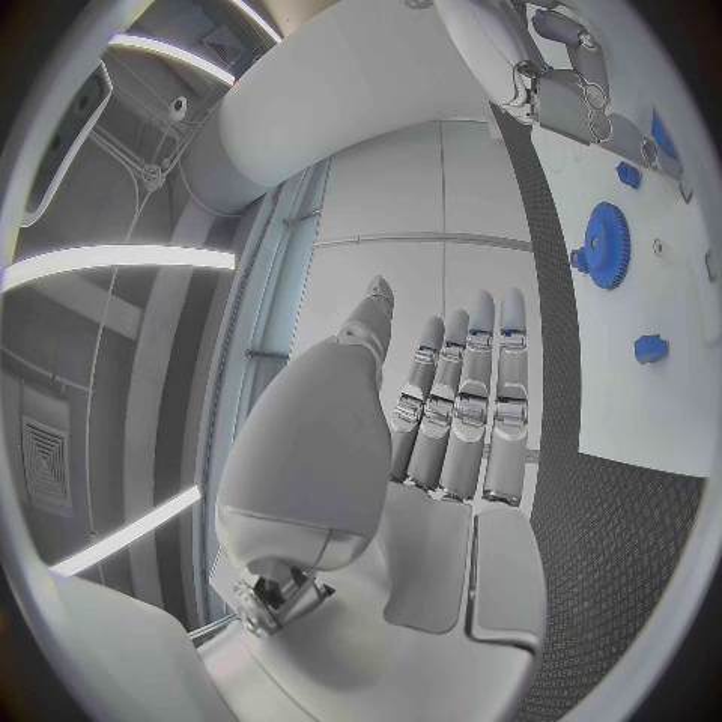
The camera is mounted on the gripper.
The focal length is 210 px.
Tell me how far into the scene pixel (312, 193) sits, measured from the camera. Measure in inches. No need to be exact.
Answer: I'd estimate 69 inches.
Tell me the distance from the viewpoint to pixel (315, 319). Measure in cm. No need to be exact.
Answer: 108 centimetres or so.
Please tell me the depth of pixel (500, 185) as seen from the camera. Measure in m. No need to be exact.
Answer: Roughly 0.79 metres.
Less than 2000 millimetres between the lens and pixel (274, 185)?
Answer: yes
